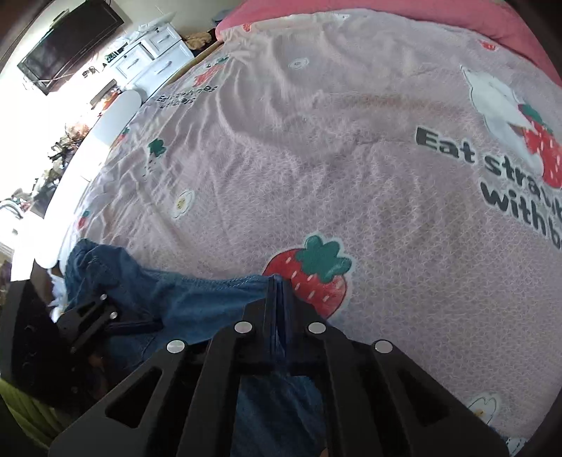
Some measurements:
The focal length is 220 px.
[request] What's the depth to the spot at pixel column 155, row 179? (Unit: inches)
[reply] 10.3 inches
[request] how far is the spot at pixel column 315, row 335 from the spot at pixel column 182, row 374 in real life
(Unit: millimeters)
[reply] 48 millimeters
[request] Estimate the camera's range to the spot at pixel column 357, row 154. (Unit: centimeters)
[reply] 14.7 centimeters
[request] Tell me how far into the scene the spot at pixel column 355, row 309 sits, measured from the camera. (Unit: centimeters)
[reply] 11.2 centimeters
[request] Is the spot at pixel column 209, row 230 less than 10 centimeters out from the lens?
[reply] no
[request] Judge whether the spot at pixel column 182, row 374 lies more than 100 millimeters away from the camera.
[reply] no
